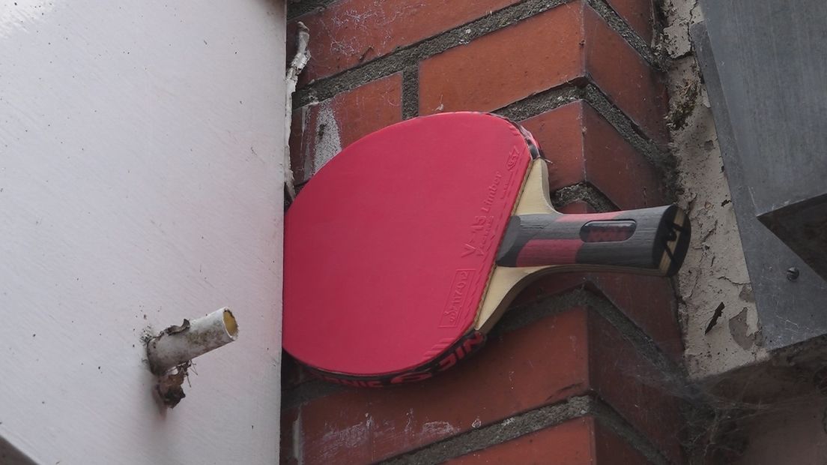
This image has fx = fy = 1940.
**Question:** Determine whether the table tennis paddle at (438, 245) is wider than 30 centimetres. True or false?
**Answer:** false

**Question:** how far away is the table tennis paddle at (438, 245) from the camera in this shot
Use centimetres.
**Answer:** 112.3

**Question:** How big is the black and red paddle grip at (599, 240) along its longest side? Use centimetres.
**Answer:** 10.2

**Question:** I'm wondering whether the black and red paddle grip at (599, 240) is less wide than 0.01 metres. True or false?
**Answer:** false

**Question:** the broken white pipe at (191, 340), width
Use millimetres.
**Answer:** 20

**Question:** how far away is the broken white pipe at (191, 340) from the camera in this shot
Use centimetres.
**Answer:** 104.9

